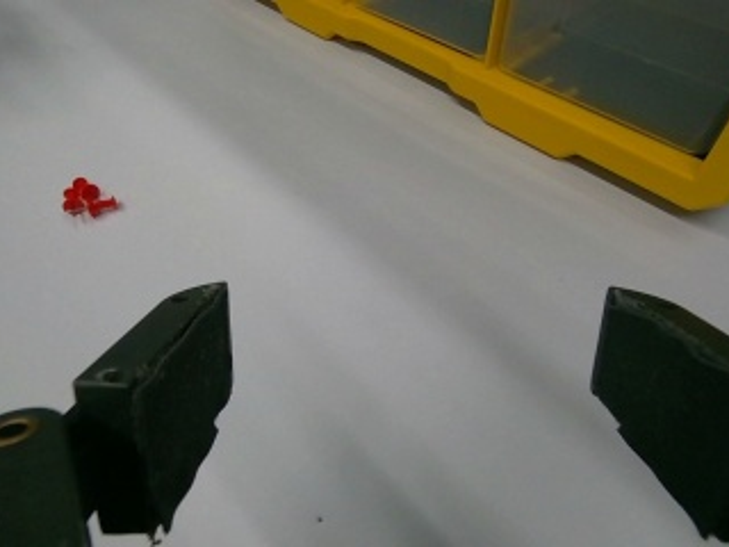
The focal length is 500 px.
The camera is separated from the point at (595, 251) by 0.216 meters.
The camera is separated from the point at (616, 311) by 0.091 meters.
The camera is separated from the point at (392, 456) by 0.164 meters.
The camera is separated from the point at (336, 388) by 0.181 meters.
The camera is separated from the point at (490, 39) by 0.261 meters.
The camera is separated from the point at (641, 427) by 0.086 meters.
